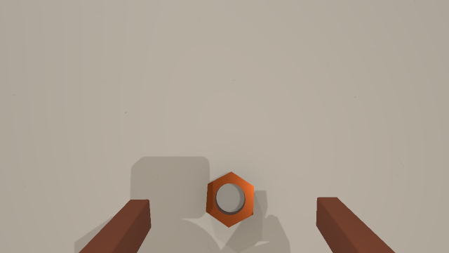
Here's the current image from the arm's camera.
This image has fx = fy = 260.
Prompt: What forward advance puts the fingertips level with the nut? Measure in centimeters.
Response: 6.6 centimeters

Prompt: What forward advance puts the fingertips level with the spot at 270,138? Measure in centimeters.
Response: 10.1 centimeters

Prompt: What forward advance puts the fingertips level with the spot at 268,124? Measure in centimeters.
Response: 10.5 centimeters

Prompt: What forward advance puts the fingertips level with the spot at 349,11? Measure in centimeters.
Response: 13.8 centimeters

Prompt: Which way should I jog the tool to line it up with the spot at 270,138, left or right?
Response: right

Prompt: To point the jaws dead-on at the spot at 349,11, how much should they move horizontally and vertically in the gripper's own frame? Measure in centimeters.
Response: right 10.0 centimeters / up 11.2 centimeters

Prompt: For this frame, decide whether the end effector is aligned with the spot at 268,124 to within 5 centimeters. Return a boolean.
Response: true

